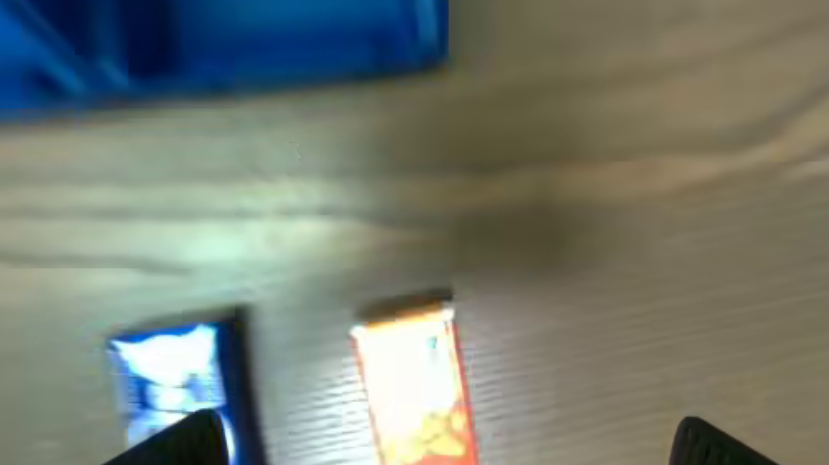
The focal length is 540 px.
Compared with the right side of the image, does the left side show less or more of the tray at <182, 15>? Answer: More.
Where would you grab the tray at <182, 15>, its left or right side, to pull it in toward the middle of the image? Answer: Right.
